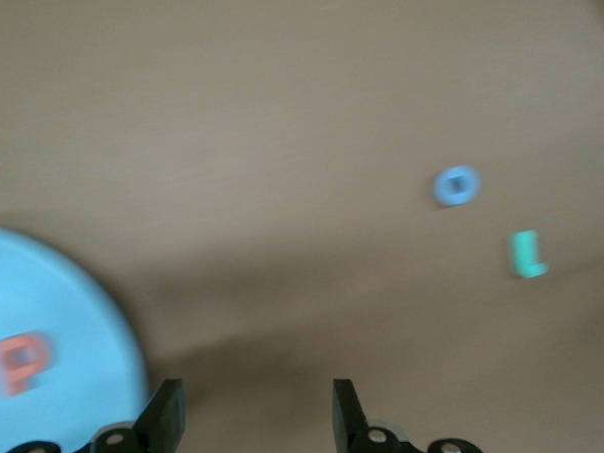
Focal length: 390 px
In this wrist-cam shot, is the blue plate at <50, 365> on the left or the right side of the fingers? left
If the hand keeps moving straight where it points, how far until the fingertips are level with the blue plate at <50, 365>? 55 mm
